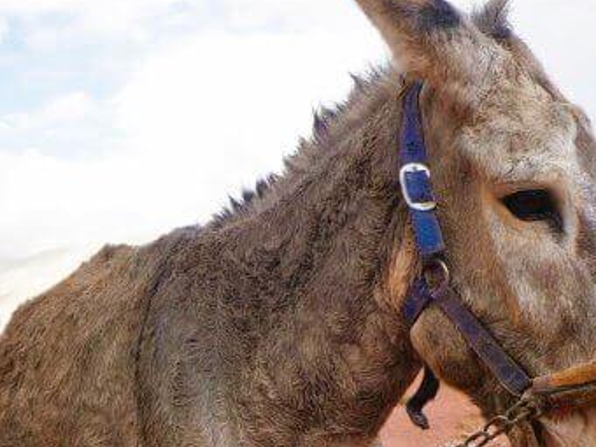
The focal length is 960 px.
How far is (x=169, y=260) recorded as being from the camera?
3511 millimetres

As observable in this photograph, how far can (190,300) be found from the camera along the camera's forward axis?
3144 millimetres

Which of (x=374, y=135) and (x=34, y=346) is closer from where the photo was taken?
(x=374, y=135)

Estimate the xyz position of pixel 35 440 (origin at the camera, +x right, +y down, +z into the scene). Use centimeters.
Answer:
(-108, 90, 398)

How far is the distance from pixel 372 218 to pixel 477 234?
0.38 m

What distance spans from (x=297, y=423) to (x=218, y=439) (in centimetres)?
23

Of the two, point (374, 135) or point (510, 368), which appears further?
point (374, 135)

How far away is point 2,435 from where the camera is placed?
4.52 meters

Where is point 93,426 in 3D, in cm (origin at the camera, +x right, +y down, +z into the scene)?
(-72, 72, 341)

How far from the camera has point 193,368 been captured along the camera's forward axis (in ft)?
9.58

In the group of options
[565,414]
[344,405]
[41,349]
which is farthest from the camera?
[41,349]

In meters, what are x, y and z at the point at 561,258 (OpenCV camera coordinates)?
(0.65, 0.09, 2.35)

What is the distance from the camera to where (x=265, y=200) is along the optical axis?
3.29 metres

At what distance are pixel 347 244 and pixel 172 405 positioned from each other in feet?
2.36

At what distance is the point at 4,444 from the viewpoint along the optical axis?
447cm

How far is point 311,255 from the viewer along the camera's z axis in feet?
9.54

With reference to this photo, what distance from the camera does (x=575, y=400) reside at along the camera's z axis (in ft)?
7.43

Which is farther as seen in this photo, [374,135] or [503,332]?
[374,135]

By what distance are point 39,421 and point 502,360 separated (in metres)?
2.29

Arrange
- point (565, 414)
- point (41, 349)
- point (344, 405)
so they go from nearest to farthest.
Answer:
point (565, 414)
point (344, 405)
point (41, 349)

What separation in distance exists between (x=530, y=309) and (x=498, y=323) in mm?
96

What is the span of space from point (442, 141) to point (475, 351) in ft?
1.91

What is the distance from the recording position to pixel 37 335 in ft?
15.0
